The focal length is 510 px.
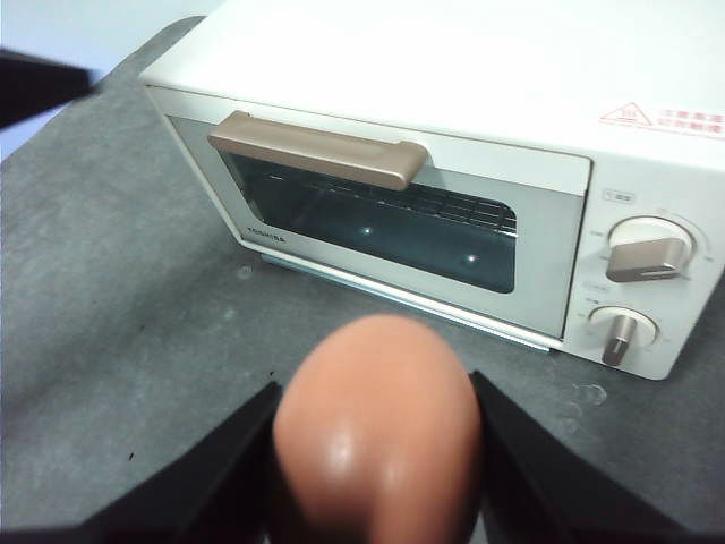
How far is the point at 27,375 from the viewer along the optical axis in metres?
0.47

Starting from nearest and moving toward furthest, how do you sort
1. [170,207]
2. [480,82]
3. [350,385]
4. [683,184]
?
[350,385] → [683,184] → [480,82] → [170,207]

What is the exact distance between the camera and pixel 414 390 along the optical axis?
0.300ft

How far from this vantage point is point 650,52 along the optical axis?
0.838 ft

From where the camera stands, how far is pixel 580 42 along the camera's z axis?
0.894 ft

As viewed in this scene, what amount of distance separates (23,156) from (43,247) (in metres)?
0.21

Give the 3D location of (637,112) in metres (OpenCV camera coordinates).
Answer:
(0.119, -0.071, 0.230)

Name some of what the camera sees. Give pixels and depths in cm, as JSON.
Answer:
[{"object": "egg", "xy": [376, 426], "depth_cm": 8.5}]

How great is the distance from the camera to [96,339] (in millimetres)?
477

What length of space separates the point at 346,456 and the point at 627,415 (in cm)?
32.3

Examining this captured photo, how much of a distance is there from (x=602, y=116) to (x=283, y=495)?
218mm

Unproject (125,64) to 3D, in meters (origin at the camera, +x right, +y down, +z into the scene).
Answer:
(-0.393, -0.330, 0.820)

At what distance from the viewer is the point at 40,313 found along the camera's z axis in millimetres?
512

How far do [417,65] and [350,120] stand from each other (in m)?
0.05

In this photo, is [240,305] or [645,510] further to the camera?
[240,305]

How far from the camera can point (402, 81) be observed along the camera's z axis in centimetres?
28.5

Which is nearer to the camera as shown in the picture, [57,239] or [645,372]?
[645,372]

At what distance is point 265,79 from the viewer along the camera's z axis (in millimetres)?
315
